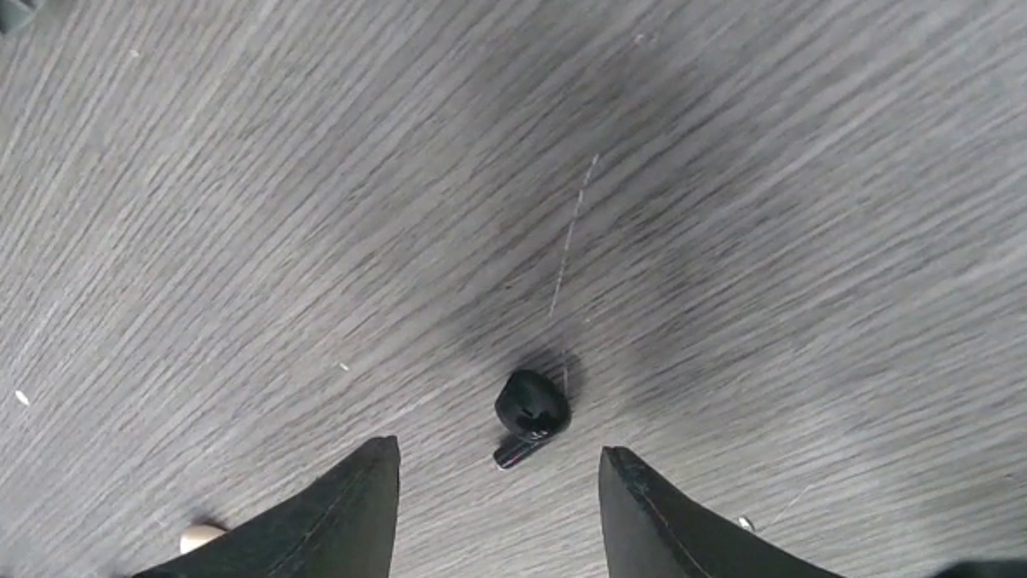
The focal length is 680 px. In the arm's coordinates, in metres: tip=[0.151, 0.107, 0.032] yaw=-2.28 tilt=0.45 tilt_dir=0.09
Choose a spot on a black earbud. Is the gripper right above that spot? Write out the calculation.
Black earbud: pixel (531, 408)
Going straight down, the gripper lands at: (516, 429)
Offset right in the image ~ 0.004 m
Offset up in the image ~ 0.006 m
Image right, in the arm's axes = (cos(yaw), sin(yaw)) = (cos(-2.28), sin(-2.28)) = (-0.651, -0.759)
Image up, in the arm's axes = (-sin(yaw), cos(yaw)) = (0.759, -0.651)
Move = offset right * image right + offset up * image up = 0.004 * (-0.651, -0.759) + 0.006 * (0.759, -0.651) = (0.002, -0.007) m
Goal = tip + move = (0.151, 0.107) + (0.002, -0.007) = (0.153, 0.100) m
Distance to move = sqrt(0.002**2 + (-0.007)**2) = 0.007 m
Lined up (within 0.02 m)? 0.007 < 0.02, so yes
